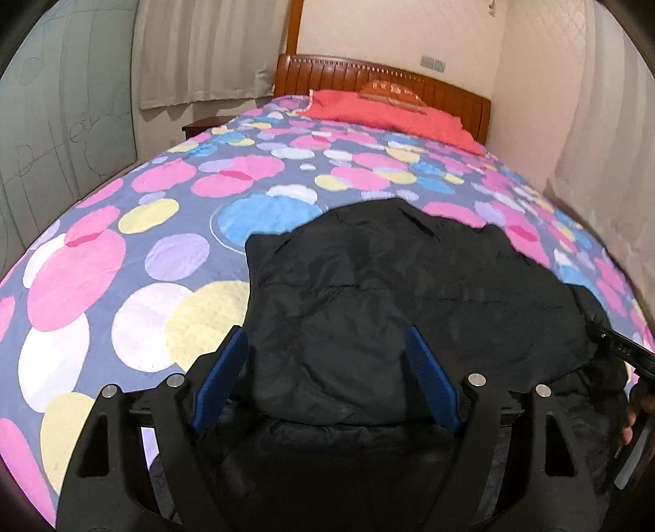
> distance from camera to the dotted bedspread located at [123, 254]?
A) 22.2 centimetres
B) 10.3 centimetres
A
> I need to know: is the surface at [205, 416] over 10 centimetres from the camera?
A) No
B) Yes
A
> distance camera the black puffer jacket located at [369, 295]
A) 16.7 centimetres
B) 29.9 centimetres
A
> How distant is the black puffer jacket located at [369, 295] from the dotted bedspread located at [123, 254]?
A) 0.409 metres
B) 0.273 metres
B
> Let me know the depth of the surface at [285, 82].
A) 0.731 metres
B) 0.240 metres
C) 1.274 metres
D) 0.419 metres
C
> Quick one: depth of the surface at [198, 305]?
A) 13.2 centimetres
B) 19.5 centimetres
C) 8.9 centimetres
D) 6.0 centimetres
B
